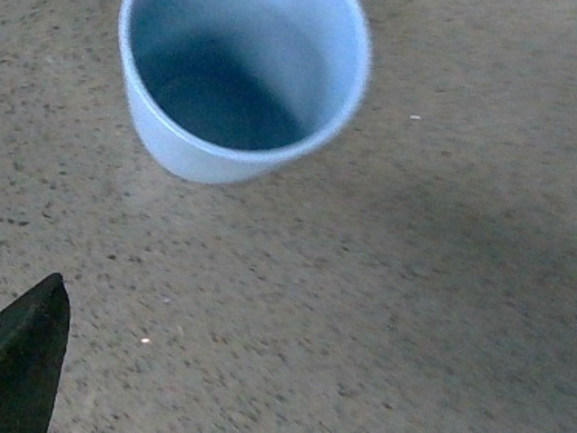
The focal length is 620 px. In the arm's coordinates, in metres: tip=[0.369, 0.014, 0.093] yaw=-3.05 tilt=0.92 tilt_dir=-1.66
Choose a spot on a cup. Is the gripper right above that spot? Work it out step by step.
Cup: pixel (244, 37)
Spot straight below the gripper: (182, 363)
Gap right in the picture ≈ 0.009 m
Gap up in the picture ≈ 0.125 m
Picture right, in the arm's axes = (cos(yaw), sin(yaw)) = (cos(-3.05), sin(-3.05)) = (-0.996, -0.091)
Picture up, in the arm's axes = (-sin(yaw), cos(yaw)) = (0.091, -0.996)
Move = gap right × picture right + gap up × picture up = 0.009 × (-0.996, -0.091) + 0.125 × (0.091, -0.996) = (0.002, -0.125) m
Goal = tip + move = (0.369, 0.014) + (0.002, -0.125) = (0.371, -0.111) m
Length of the move = √(0.002² + (-0.125)²) = 0.125 m
Lined up (within 0.02 m)? 0.125 ≥ 0.02, so no
